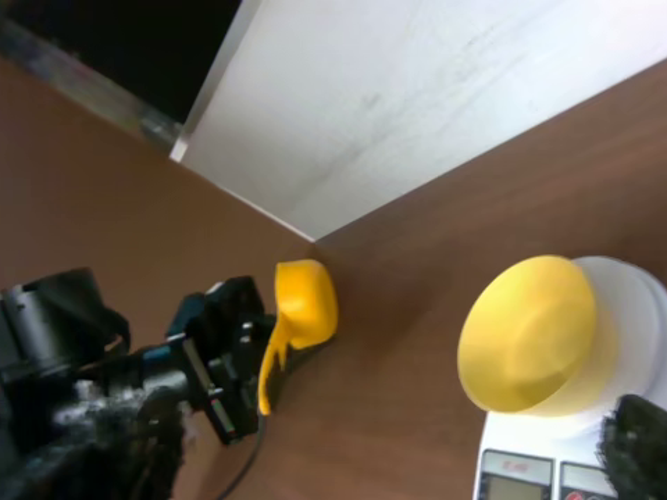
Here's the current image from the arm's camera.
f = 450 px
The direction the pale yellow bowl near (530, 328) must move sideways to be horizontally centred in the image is left.
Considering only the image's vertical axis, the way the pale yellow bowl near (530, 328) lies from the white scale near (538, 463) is up.
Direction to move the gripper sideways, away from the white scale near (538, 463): left.
